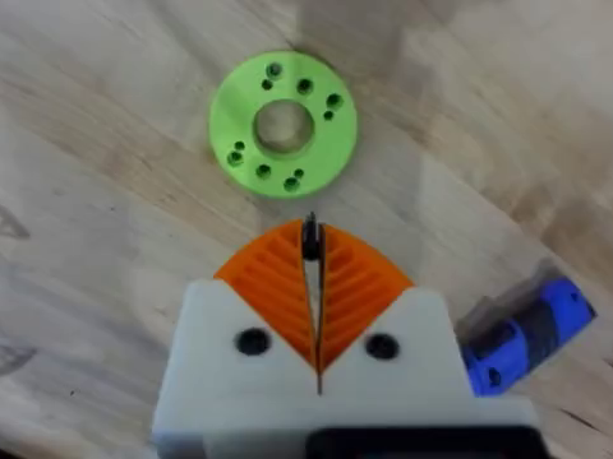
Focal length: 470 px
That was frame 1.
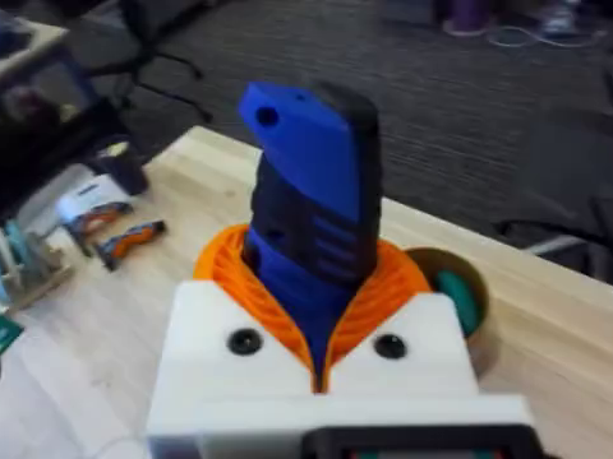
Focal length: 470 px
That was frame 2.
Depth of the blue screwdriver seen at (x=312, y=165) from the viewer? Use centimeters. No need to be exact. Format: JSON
{"result_cm": 16}

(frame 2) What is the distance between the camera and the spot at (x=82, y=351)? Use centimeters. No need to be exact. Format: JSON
{"result_cm": 70}

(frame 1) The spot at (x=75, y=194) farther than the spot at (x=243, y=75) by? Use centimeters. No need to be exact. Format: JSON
{"result_cm": 5}

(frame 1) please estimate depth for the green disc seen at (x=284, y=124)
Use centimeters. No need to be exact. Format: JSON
{"result_cm": 29}

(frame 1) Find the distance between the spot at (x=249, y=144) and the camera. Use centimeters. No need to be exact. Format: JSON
{"result_cm": 28}

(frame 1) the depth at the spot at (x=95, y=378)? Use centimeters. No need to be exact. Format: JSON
{"result_cm": 38}

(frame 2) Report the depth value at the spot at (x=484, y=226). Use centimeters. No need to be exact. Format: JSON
{"result_cm": 187}

